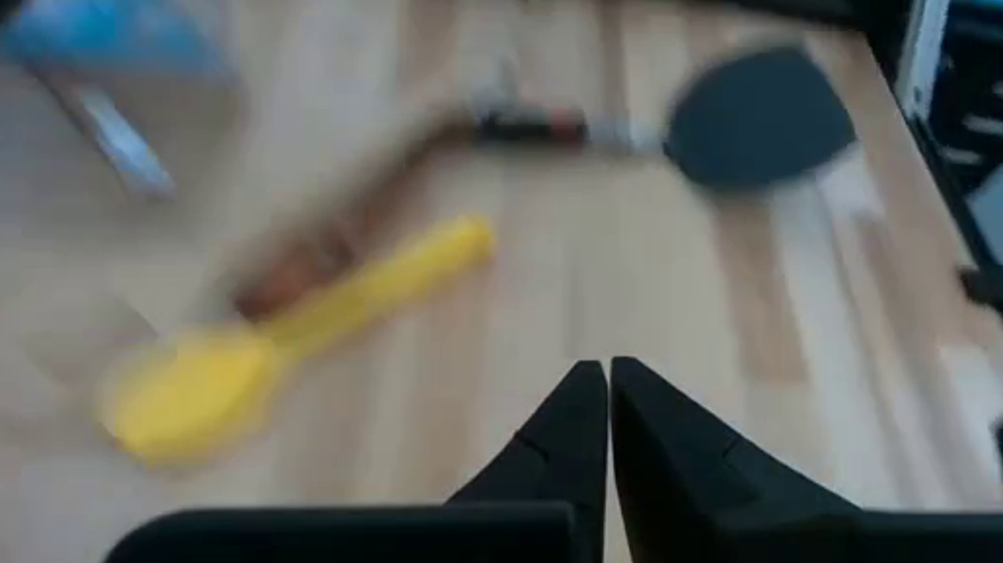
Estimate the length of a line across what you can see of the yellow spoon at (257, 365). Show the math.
Physical span ≈ 18.7 cm
Edge pixels: (114, 435), (491, 253)
Apparent span = √((491 - 114)² + (435 - 253)²) = 419 px
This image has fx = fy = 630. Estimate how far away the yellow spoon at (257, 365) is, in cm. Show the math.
Depth = focal length × physical span / apparent span = 630 × 18.7 / 419 = 28.1 cm
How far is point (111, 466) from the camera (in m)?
0.250
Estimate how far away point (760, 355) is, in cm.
33.8
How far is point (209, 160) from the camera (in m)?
0.351
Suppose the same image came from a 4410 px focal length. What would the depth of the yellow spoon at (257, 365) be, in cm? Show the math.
Depth = focal length × physical span / apparent span = 4410 × 18.7 / 419 = 196.8 cm
